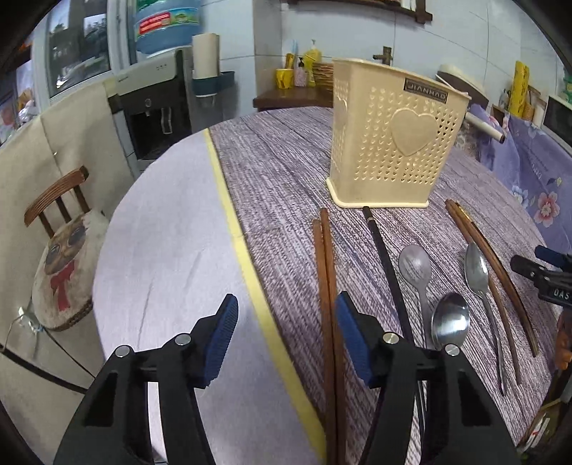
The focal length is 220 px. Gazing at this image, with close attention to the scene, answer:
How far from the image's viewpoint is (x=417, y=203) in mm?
235

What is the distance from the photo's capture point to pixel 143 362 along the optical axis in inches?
2.39

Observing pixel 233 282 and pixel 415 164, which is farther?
pixel 415 164

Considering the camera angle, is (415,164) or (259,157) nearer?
(415,164)

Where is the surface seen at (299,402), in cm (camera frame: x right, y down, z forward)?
(0.8, 10.0, 10.8)

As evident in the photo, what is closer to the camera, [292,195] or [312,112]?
[292,195]

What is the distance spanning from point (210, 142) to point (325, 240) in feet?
0.988

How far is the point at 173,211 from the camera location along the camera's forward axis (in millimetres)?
229

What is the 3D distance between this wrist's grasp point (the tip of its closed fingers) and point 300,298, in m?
0.032

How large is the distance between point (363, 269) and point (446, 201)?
18.8cm

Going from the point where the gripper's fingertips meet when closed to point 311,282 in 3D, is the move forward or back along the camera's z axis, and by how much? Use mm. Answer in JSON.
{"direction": "forward", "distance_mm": 39}

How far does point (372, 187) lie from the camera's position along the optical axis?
21.6cm

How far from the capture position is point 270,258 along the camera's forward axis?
18.5 centimetres

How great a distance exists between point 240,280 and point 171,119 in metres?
0.721

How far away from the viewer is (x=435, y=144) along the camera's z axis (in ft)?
0.567

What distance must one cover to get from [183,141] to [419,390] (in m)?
0.503

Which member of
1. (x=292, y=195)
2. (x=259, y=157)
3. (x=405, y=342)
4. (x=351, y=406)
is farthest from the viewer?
(x=259, y=157)

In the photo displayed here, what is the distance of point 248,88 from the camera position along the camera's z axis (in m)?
0.719

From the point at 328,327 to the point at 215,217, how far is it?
0.155 metres

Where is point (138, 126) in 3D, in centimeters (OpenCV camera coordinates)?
(-57.7, -44.3, 62.8)

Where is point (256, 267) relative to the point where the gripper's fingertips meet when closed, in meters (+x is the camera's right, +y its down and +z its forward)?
(-0.024, -0.012, 0.048)

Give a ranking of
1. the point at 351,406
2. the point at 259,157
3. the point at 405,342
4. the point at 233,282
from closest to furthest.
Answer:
1. the point at 405,342
2. the point at 351,406
3. the point at 233,282
4. the point at 259,157

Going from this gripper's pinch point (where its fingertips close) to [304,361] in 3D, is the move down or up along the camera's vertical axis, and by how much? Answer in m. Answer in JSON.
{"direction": "down", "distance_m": 0.044}

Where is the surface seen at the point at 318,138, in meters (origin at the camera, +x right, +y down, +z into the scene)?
(0.058, -0.187, 0.370)

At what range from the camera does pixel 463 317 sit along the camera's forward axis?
118mm

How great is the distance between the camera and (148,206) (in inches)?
9.39

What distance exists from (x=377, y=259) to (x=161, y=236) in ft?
0.700
